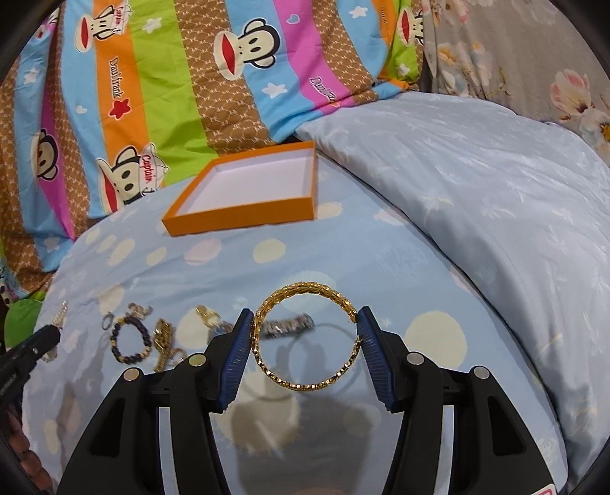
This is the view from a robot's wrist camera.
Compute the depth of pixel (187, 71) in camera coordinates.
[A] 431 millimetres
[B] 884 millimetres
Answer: [A]
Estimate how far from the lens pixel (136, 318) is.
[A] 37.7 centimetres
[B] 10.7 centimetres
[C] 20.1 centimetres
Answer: [C]
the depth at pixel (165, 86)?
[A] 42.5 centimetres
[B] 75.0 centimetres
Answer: [A]
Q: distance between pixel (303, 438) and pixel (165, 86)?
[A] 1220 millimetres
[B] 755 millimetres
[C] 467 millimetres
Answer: [B]
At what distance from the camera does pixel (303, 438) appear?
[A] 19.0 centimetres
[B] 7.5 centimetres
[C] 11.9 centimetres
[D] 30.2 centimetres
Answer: [C]
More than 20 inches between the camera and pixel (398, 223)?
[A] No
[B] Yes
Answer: [A]
